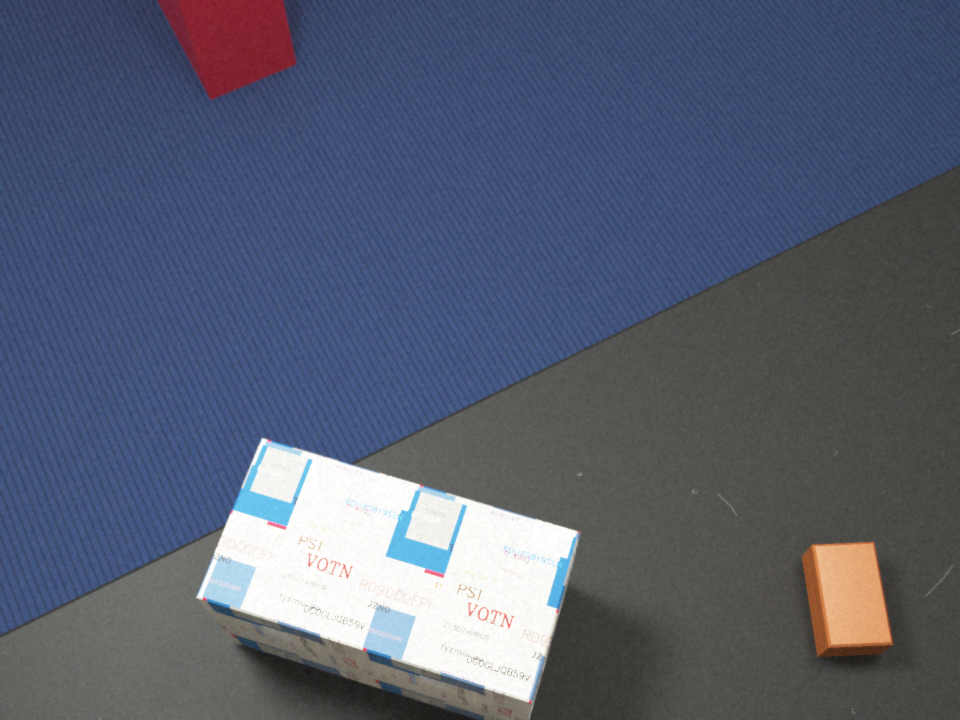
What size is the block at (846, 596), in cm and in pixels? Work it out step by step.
Physical span ~ 4.5 cm
Opposite edges: (838, 544), (856, 654)
Span in the image = sqrt((856 - 838)**2 + (654 - 544)**2) = 111 px
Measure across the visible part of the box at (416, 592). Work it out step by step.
Physical span ~ 12.7 cm
Opposite edges: (222, 535), (553, 633)
Span in the image = sqrt((553 - 222)**2 + (633 - 535)**2) = 345 px
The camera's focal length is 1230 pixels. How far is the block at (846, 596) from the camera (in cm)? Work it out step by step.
Distance from the camera = focal length * physical span / span in the image = 1230 * 4.5 / 111 = 49.9 cm
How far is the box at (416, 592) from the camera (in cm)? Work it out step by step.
Distance from the camera = focal length * physical span / span in the image = 1230 * 12.7 / 345 = 45.3 cm
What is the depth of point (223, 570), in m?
0.451
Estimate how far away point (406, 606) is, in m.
0.445
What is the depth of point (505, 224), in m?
1.510
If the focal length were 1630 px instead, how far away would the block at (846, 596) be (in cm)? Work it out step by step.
Distance from the camera = focal length * physical span / span in the image = 1630 * 4.5 / 111 = 66.1 cm
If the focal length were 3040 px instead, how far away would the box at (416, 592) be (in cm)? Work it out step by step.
Distance from the camera = focal length * physical span / span in the image = 3040 * 12.7 / 345 = 111.9 cm
